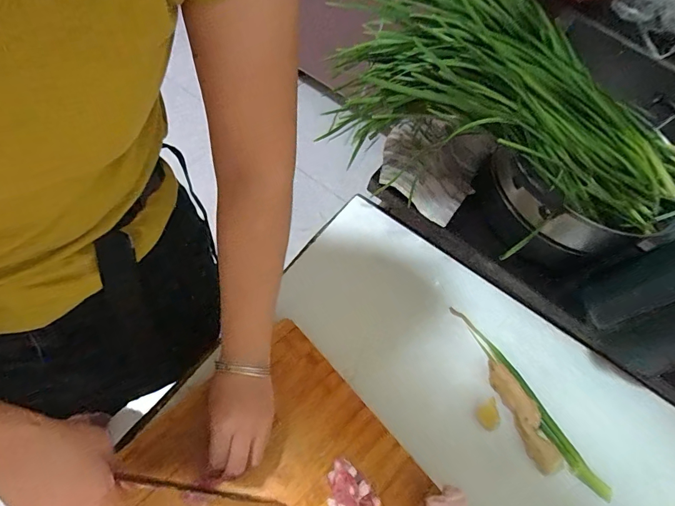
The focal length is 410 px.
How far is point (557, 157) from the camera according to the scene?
485mm

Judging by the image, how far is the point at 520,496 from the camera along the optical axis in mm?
511

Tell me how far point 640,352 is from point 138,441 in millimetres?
617

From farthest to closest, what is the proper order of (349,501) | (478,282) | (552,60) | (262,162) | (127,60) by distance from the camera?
(478,282)
(552,60)
(349,501)
(262,162)
(127,60)

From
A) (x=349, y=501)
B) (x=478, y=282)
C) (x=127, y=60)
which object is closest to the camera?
(x=127, y=60)

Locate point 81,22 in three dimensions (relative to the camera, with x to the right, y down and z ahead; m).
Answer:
(-0.124, -0.112, 0.192)

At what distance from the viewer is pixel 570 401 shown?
1.891 ft

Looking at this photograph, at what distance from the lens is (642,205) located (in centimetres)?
53.5

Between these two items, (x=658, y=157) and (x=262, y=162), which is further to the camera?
(x=658, y=157)

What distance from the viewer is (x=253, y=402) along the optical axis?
43.9 centimetres

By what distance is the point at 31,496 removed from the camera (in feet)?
1.072

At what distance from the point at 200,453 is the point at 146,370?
167 millimetres

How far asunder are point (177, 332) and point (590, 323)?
1.802ft

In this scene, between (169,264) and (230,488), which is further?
(169,264)

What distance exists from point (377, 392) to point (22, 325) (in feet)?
1.405

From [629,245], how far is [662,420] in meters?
0.278

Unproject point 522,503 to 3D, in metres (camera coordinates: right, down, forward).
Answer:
(0.220, 0.297, 0.508)

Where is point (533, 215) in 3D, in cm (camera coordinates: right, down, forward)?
(26.3, -5.1, 55.1)

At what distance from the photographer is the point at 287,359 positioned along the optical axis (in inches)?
20.83

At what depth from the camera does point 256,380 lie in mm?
450

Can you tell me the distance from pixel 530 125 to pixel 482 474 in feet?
1.397

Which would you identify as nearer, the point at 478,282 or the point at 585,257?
the point at 585,257

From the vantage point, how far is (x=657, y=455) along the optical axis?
1.827 ft
